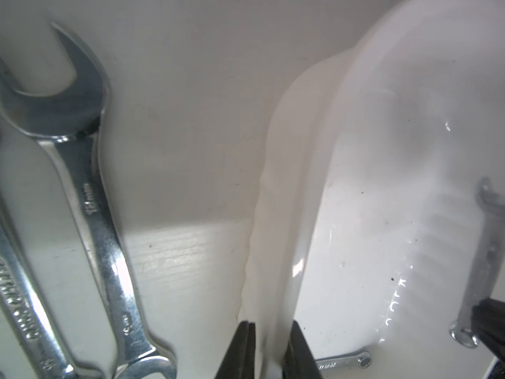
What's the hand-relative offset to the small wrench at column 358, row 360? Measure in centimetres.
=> 7.3 centimetres to the right, 11.8 centimetres down, 5.9 centimetres forward
